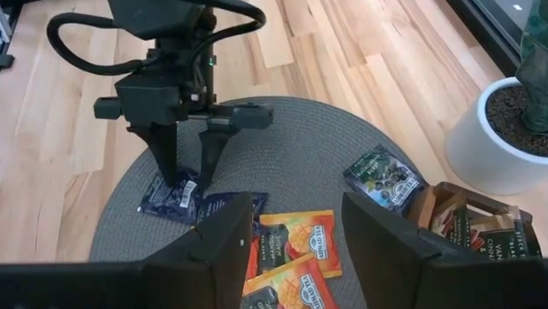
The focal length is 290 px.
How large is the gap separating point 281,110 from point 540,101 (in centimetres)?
24.7

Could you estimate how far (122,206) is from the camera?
33.0cm

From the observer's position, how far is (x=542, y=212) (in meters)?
0.282

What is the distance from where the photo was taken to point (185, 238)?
67 mm

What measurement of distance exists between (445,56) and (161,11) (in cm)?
36.5

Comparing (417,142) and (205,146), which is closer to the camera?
(205,146)

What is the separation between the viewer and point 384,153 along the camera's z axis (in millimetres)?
322

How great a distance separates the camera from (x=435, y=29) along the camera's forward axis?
410mm

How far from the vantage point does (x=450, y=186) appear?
23.4 centimetres

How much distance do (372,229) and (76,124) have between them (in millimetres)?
443

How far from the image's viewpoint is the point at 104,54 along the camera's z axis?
0.459 metres

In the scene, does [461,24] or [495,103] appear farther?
[461,24]

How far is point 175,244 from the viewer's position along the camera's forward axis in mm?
64

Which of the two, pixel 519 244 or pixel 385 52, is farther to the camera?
pixel 385 52

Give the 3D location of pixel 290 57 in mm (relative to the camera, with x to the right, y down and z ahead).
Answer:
(23, -139, 413)

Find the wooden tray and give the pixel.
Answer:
[471,225]

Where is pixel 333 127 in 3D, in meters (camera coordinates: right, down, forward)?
(0.073, -0.032, 0.350)

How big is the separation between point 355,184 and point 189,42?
21.5cm
